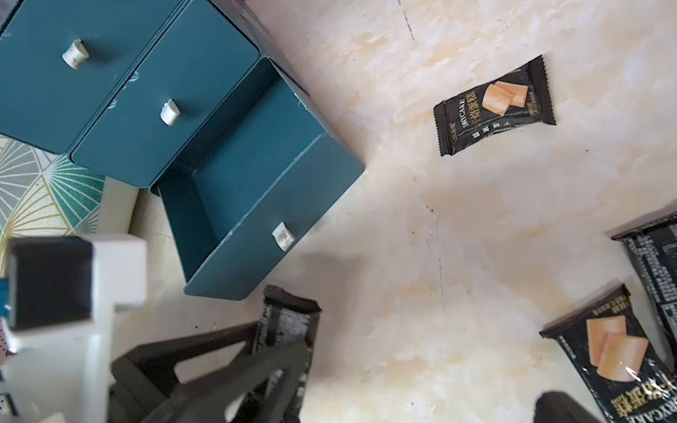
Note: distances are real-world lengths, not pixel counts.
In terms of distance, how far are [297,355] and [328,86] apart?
0.919ft

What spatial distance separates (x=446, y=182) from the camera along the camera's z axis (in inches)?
11.49

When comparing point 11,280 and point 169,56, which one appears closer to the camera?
point 11,280

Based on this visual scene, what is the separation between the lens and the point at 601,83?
0.813ft

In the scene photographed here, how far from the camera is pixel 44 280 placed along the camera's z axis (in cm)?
14.2

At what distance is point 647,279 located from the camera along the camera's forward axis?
0.621ft

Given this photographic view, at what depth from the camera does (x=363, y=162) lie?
346 millimetres

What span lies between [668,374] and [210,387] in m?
0.224

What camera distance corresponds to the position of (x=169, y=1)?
0.972ft

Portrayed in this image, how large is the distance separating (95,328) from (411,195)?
229mm

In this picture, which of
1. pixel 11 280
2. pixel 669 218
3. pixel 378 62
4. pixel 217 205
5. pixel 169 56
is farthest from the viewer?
pixel 217 205

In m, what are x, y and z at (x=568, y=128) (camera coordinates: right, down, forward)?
(0.165, -0.055, 0.251)

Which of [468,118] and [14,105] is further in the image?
[14,105]

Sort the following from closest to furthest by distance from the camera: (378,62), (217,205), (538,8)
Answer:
(538,8)
(378,62)
(217,205)

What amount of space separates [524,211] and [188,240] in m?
0.316

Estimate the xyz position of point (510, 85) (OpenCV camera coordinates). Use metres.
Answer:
(0.130, -0.088, 0.266)

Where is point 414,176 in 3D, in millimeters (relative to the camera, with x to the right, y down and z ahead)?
(66, -28, 310)

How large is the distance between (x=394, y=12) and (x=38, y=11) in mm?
301

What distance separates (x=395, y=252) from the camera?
29.7 centimetres

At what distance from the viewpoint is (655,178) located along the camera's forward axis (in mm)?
212

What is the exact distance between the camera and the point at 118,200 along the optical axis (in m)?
0.493

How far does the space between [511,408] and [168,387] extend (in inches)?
8.15

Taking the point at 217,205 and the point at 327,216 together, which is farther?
the point at 217,205
